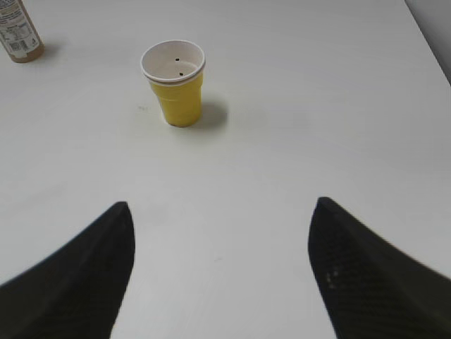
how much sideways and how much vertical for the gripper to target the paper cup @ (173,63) Translate 5.4 cm left and 0.3 cm up.
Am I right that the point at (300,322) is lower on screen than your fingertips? Yes.
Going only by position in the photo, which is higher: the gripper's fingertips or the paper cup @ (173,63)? The paper cup @ (173,63) is higher in the photo.
